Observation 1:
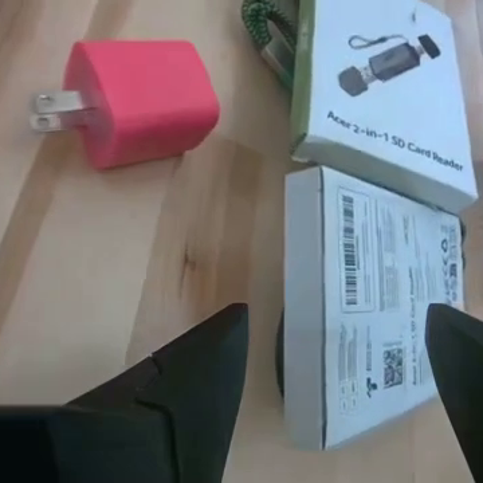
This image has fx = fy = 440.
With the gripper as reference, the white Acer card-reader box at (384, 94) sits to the right.
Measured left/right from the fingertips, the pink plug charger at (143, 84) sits 6 cm to the left.
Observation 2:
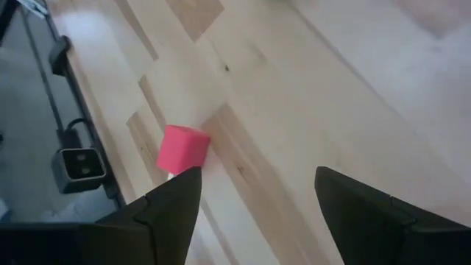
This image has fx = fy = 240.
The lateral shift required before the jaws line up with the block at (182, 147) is 6 cm to the left.
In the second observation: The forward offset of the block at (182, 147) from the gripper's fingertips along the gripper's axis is 9 cm.
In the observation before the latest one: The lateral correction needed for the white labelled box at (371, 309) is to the right.
